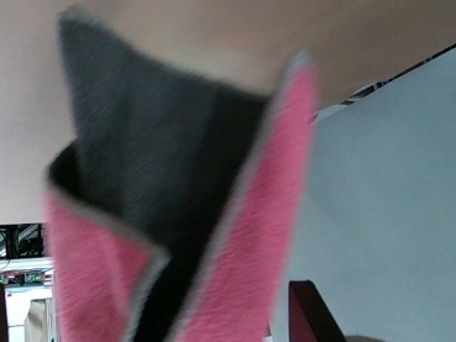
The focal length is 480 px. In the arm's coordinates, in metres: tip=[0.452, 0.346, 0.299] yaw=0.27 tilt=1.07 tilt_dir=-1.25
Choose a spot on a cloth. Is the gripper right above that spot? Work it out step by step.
Cloth: at (167, 222)
Going straight down, the gripper lands: above the picture
Offset right in the picture ≈ 0.008 m
Offset up in the picture ≈ -0.031 m
Picture right, in the arm's axes = (cos(yaw), sin(yaw)) = (cos(0.27), sin(0.27)) = (0.964, 0.267)
Picture up, in the arm's axes = (-sin(yaw), cos(yaw)) = (-0.267, 0.964)
Move = offset right * picture right + offset up * picture up = 0.008 * (0.964, 0.267) + (-0.031) * (-0.267, 0.964) = (0.016, -0.028) m
Goal = tip + move = (0.452, 0.346) + (0.016, -0.028) = (0.468, 0.318) m
Distance to move = sqrt(0.016^2 + (-0.028)^2) = 0.032 m
Lined up (within 0.02 m)? 0.032 >= 0.02, so no
